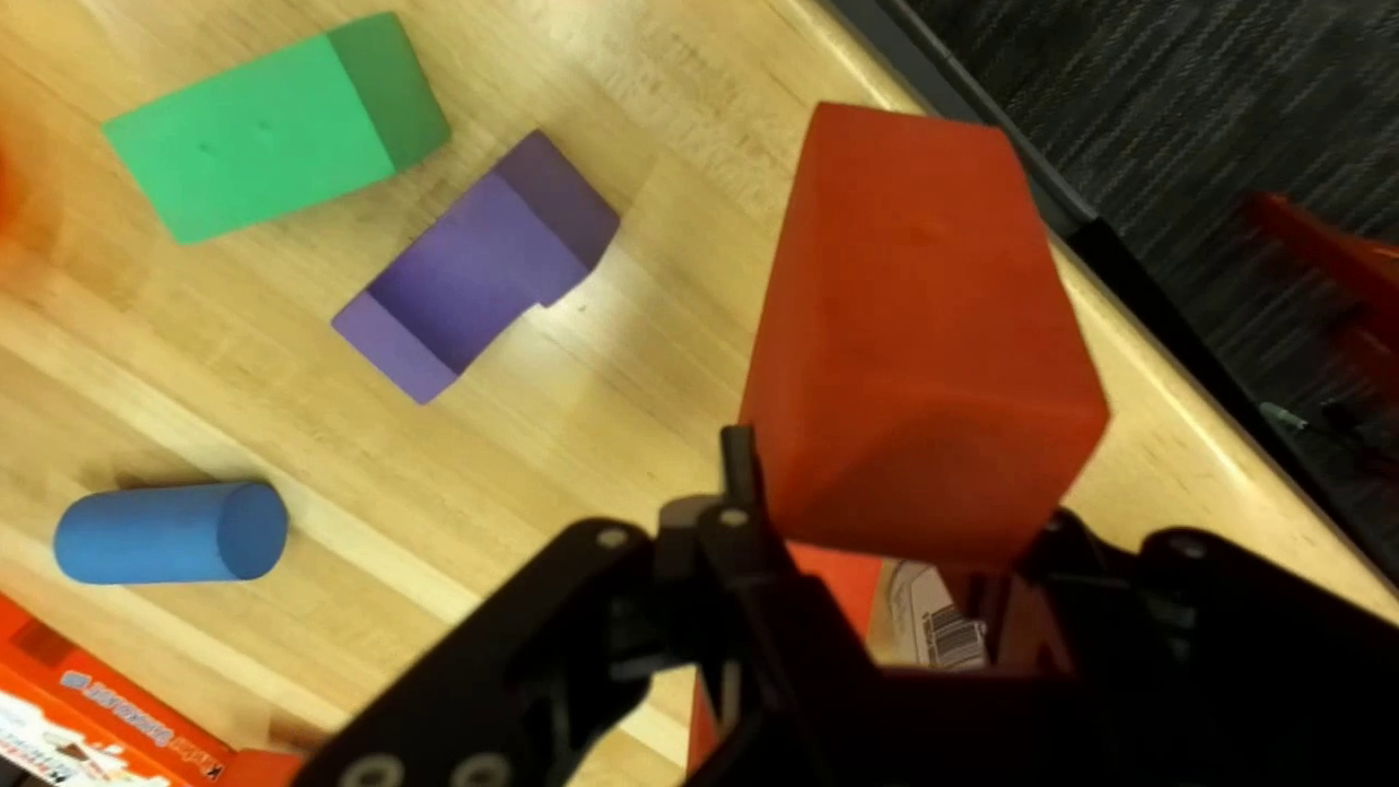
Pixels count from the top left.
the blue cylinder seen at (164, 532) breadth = 3.7 centimeters.
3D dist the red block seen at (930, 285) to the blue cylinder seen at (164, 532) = 30.2 centimeters.
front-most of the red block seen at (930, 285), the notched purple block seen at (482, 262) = The red block.
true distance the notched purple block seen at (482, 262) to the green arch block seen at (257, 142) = 6.3 centimeters.
